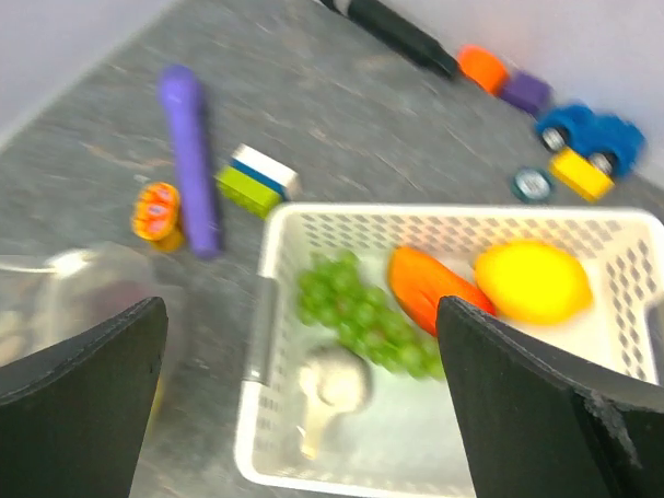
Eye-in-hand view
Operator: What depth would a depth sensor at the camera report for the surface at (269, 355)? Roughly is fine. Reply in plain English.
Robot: Roughly 357 millimeters from the viewpoint.
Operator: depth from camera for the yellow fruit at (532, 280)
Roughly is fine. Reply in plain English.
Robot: About 374 millimeters from the camera.
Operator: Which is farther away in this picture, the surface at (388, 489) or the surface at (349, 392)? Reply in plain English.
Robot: The farther one is the surface at (349, 392).
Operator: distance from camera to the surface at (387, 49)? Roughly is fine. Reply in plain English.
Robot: 561 millimeters, roughly.
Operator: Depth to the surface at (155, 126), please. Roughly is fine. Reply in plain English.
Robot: 545 millimeters from the camera.
